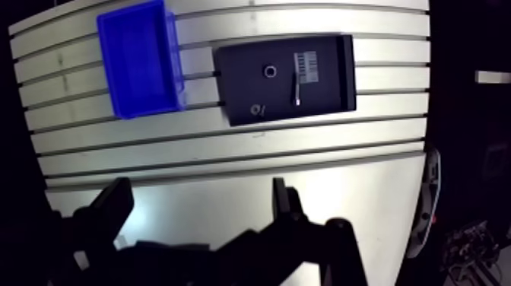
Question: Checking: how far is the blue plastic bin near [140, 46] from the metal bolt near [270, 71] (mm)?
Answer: 214mm

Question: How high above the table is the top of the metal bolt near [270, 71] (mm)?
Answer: 18mm

